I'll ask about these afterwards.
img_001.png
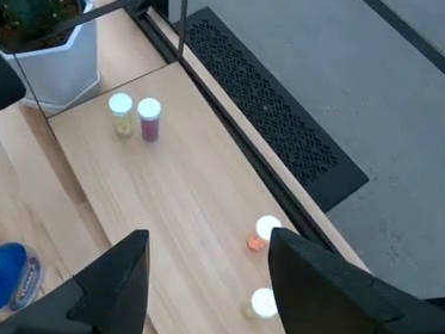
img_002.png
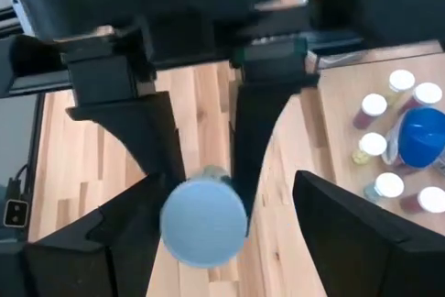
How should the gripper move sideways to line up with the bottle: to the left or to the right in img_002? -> right
